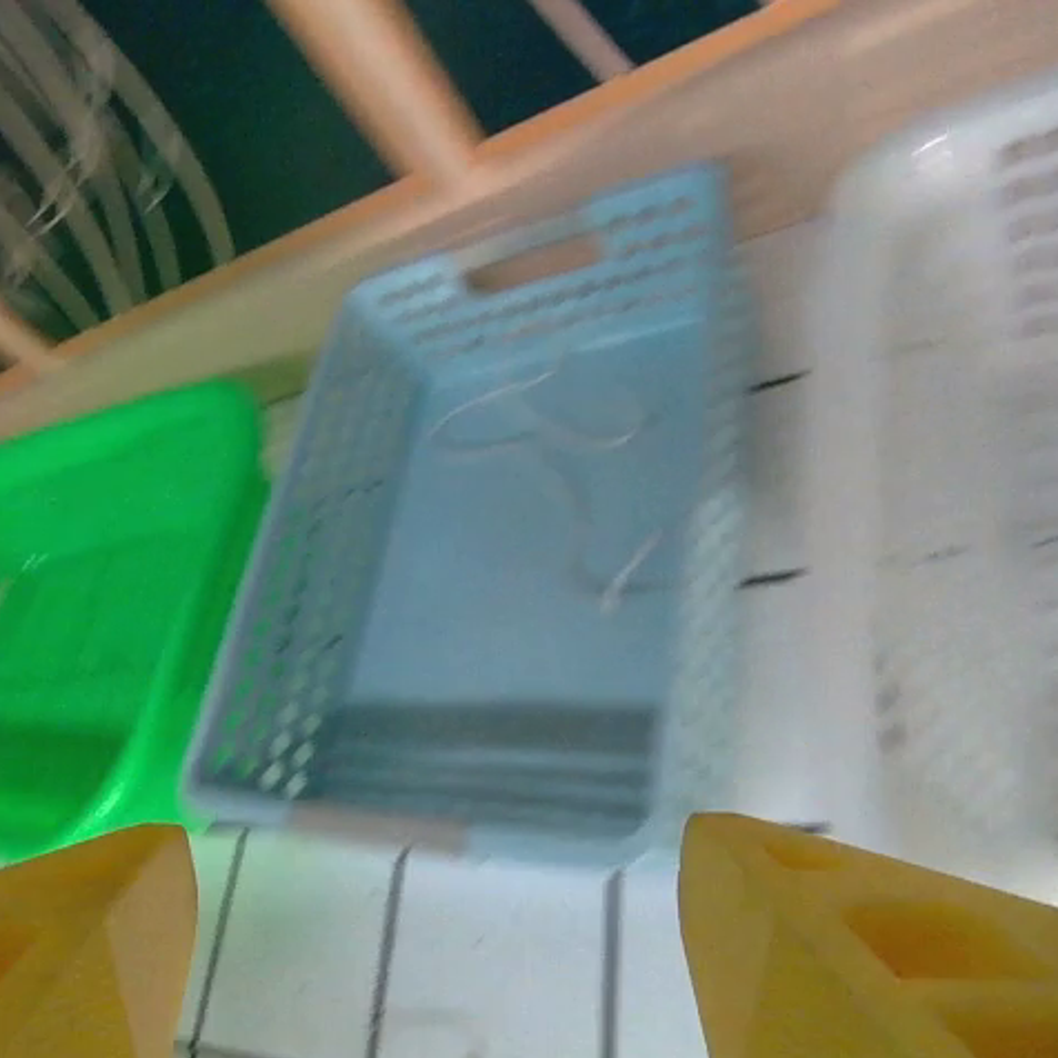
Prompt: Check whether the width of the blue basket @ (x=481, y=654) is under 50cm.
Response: Yes.

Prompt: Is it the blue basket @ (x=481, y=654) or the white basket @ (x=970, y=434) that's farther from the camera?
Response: The blue basket, by depth.

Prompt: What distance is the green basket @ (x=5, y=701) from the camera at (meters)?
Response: That's 0.625m.

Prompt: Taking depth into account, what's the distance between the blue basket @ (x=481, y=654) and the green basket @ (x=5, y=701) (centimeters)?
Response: ~39.3cm

